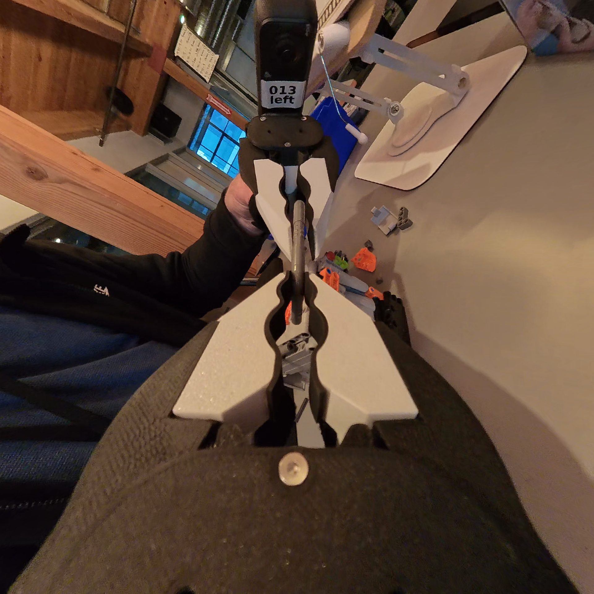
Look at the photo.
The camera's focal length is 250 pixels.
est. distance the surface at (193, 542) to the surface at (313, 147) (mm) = 267
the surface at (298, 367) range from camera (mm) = 206
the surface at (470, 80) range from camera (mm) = 306
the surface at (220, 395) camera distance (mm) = 67
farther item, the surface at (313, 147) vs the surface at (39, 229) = surface at (39, 229)
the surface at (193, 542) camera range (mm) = 40
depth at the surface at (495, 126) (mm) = 250
